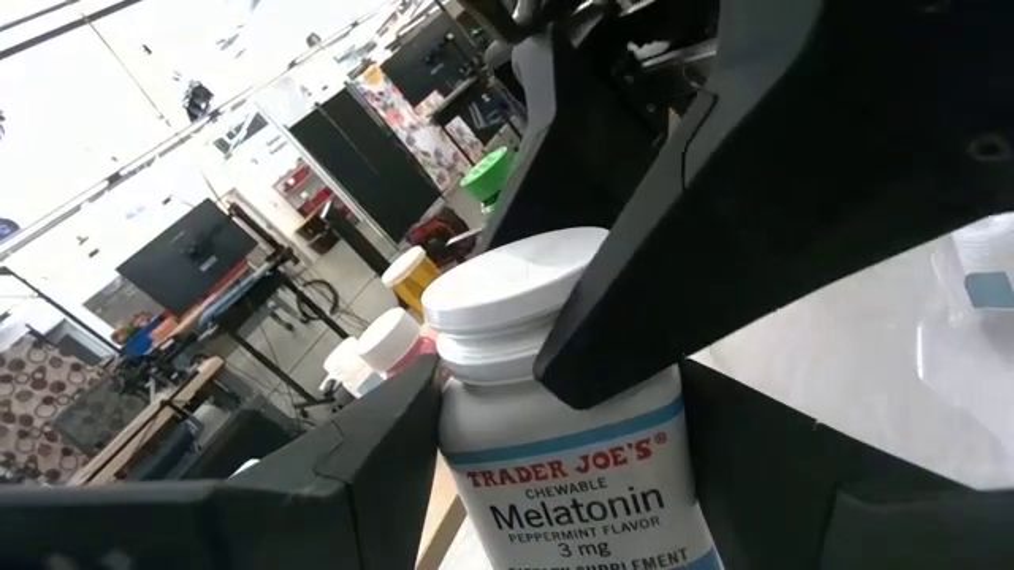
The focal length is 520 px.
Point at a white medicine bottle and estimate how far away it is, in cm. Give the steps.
Position in the image: (572, 475)
Edges: (441, 444), (680, 389)
Size in pixels = √((680 - 441)² + (444 - 389)²) = 245 px
Physical size ≈ 4.4 cm
Distance = focal length × physical size / size in pixels = 520 × 4.4 / 245 = 9.3 cm
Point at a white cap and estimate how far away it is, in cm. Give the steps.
Position in the image: (388, 339)
Edges: (367, 363), (409, 316)
Size in pixels = √((409 - 367)² + (363 - 316)²) = 63 px
Physical size ≈ 3.6 cm
Distance = focal length × physical size / size in pixels = 520 × 3.6 / 63 = 29.7 cm
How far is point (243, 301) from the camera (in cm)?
318.0
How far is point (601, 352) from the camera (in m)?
0.079
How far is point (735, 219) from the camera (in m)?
0.070
